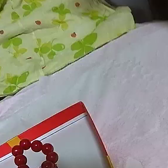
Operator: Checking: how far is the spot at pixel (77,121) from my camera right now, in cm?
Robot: 28.6 centimetres
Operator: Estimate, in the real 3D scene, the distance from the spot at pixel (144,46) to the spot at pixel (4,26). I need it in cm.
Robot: 54.0 centimetres
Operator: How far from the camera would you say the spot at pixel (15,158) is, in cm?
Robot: 11.7 centimetres
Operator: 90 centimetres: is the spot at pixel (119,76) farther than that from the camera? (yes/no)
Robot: no
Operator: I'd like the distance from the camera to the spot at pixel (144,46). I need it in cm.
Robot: 41.4 centimetres
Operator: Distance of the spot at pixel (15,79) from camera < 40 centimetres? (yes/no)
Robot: no
